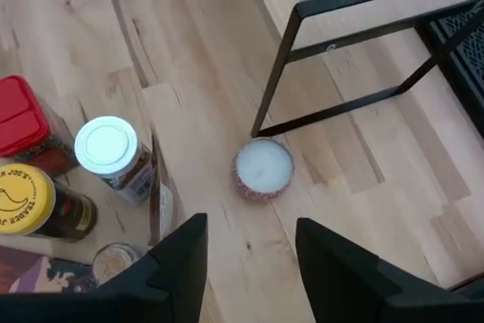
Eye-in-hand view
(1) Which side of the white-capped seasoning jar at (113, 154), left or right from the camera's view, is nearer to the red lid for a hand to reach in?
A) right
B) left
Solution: B)
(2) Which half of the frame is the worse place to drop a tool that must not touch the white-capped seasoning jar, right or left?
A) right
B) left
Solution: B)
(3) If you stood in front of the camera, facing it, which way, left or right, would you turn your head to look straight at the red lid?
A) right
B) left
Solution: A)
